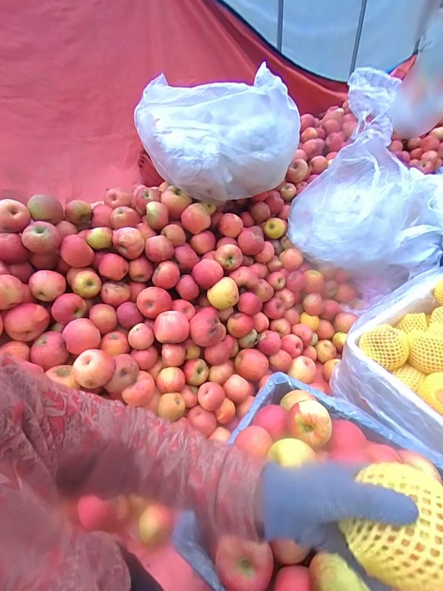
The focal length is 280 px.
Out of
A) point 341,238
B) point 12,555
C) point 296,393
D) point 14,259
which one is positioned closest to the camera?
point 12,555

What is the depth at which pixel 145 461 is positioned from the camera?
1.012 ft

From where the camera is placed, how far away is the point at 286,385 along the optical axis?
1.948ft

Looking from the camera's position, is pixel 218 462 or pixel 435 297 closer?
pixel 218 462

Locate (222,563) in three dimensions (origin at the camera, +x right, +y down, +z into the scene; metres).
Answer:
(0.001, 0.349, 0.372)

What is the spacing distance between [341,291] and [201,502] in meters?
0.894

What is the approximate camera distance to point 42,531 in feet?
0.618

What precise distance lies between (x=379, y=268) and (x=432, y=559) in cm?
93.6

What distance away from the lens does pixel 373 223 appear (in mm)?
892

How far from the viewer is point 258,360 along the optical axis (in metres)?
0.828

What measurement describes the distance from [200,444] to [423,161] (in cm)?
163.1

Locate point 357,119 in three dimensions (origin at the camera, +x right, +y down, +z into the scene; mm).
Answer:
(622, -807, 1304)

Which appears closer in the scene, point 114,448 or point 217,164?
point 114,448

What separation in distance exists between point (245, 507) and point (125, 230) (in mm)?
681

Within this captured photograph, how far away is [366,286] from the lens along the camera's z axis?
1027 millimetres

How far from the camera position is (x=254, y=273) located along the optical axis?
2.884 feet

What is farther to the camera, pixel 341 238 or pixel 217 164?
pixel 341 238

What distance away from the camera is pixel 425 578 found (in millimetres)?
208

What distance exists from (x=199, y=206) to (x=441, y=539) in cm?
80.9

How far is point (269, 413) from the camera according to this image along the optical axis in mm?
530

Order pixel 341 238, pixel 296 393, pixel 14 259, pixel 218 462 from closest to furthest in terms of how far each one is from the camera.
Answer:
1. pixel 218 462
2. pixel 296 393
3. pixel 14 259
4. pixel 341 238

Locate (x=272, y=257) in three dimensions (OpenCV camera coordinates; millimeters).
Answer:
(171, -130, 962)

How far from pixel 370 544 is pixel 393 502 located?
0.122 ft
